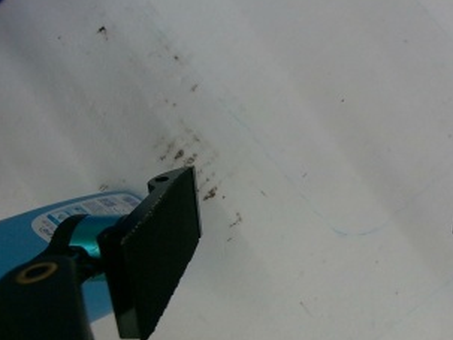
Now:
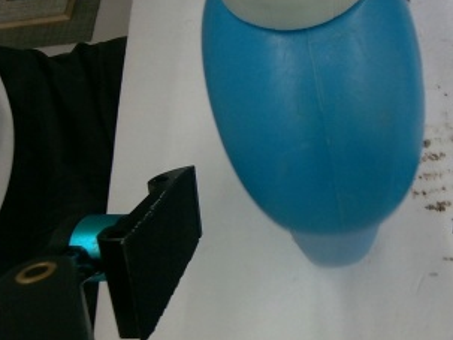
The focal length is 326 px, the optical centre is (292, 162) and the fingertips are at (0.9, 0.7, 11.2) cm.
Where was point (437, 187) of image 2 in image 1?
[203, 181]
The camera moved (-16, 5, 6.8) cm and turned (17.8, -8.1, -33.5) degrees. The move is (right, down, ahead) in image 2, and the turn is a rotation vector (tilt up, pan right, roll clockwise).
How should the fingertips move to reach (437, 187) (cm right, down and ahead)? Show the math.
In image 1: (203, 181)
Lens distortion: small
Without the rotation = (203, 181) rotated by (-17.8, 8.1, 33.5) degrees = (221, 238)
Shift in x = 221 − 437 = -216 px
Pixels from centre = 221 − 292 = -71 px
Depth = (focal length × move right − pixels from centre × move ahead) / shift = (326 × (-16) − (-71) × 6.8) / (-216) = (-5216 − (-482.8)) / (-216) = -4733.2 / (-216) = 21.9 cm
Right of the camera = (x − centre x) × depth / focal length = (437 − 292) × 21.9 / 326 = 9.7 cm
Down from the camera = (y − centre y) × depth / focal length = (187 − 162) × 21.9 / 326 = 1.7 cm
From the fingertips = (right, down, depth) − fingertips = (9.7, 1.7, 21.9) − (0.9, 0.7, 11.2) = (8.8, 1.0, 10.7) cm
Would the fingertips close on that exact spot? no
